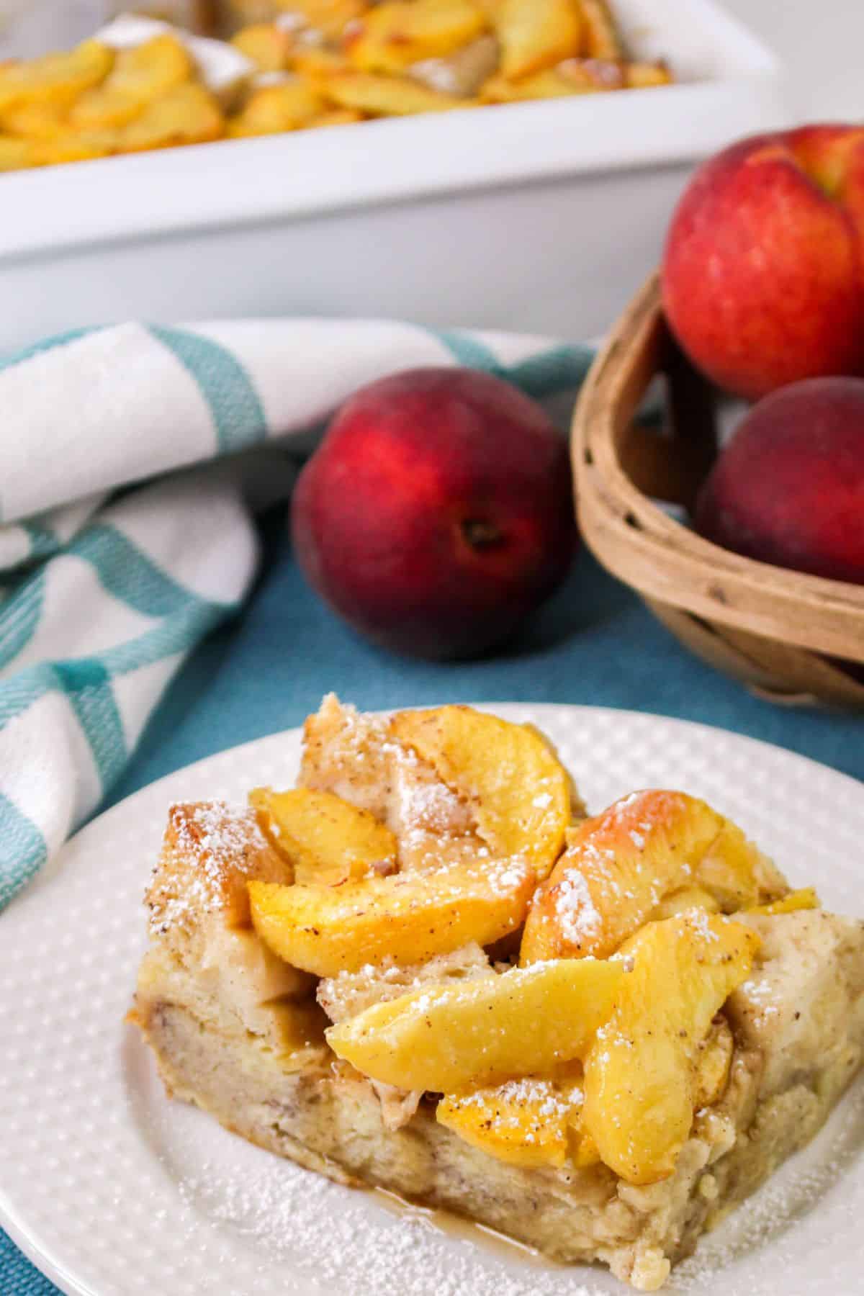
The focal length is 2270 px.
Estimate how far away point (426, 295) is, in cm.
67.1
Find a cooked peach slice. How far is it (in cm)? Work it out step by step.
Pixel: (482, 1027)
Opposite edges: (340, 1055), (614, 996)
Span in the image = √((614 - 340)² + (1055 - 996)²) = 280 px
Actual span ≈ 4.8 cm
Distance from the camera = focal length × actual span / span in the image = 2270 × 4.8 / 280 = 38.9 cm
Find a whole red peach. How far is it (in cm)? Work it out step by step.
Pixel: (437, 511)
Opposite edges: (380, 641), (494, 379)
Span in the image = √((494 - 380)² + (641 - 379)²) = 286 px
Actual span ≈ 7.4 cm
Distance from the camera = focal length × actual span / span in the image = 2270 × 7.4 / 286 = 58.7 cm
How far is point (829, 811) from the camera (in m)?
0.483
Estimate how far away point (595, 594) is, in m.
0.639
